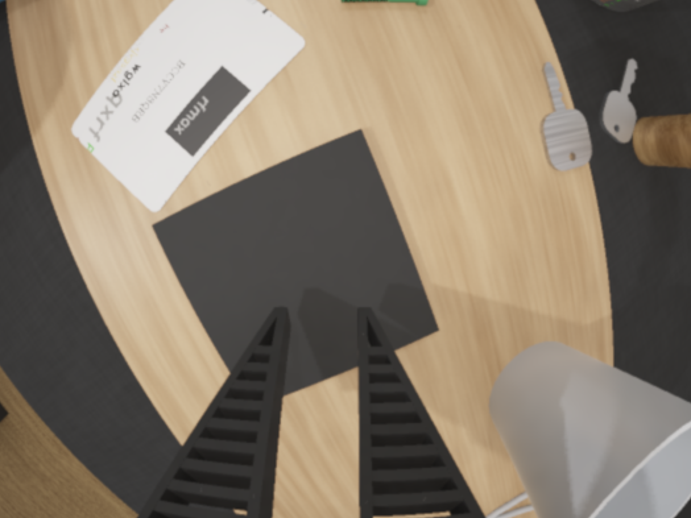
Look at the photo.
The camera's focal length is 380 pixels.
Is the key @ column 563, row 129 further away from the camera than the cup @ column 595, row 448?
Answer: Yes
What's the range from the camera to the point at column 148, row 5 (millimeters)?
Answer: 115 millimeters
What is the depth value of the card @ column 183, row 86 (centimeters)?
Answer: 12.4 centimeters
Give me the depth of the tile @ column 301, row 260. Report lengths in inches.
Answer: 5.4 inches
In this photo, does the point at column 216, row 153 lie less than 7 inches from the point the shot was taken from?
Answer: Yes
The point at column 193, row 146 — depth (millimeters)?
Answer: 130 millimeters
